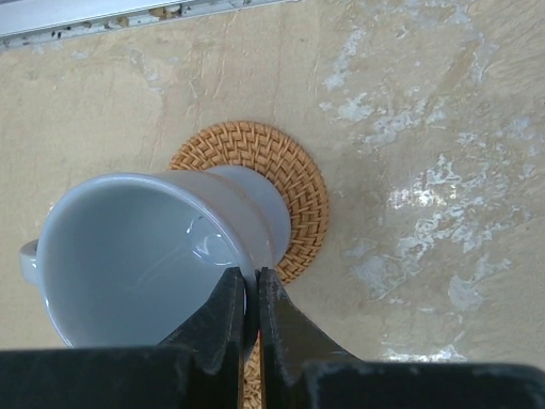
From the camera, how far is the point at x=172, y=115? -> 25.0 centimeters
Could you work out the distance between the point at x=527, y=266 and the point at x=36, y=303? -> 30.0 centimeters
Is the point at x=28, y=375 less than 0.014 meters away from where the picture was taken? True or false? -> False
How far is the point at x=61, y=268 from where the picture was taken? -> 15.2 centimeters
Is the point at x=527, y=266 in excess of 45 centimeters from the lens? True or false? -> False
